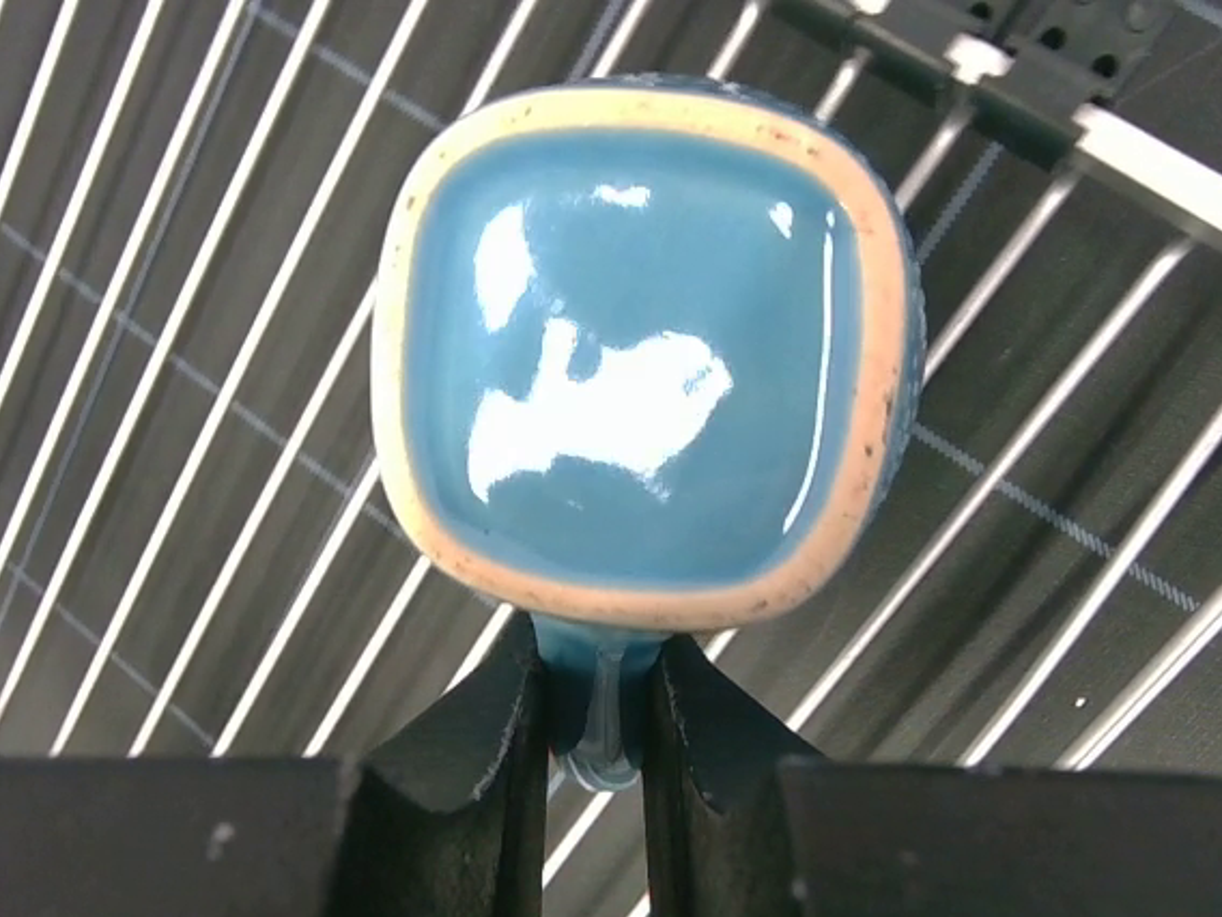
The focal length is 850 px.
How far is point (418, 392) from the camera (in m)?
0.096
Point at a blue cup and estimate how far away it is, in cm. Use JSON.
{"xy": [642, 375], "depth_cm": 9.1}
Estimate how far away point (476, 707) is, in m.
0.098
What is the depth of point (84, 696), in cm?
31.1
